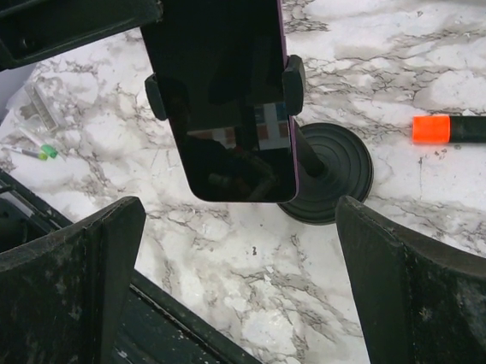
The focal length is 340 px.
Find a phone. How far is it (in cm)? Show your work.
Location: (215, 47)
Opposite edges: (157, 84), (284, 68)
Size in the image = √((284 - 157)² + (84 - 68)²) = 128 px
True size ≈ 6.5 cm
Depth = focal length · true size / size in the image = 340 · 6.5 / 128 = 17.3 cm
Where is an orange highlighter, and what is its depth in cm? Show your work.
Location: (439, 129)
Opposite edges: (467, 116), (467, 142)
Size in the image = 142 - 116 = 26 px
True size ≈ 2.4 cm
Depth = focal length · true size / size in the image = 340 · 2.4 / 26 = 31.4 cm
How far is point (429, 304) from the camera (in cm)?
7.1
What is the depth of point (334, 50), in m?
0.409
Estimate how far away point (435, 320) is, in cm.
6.9
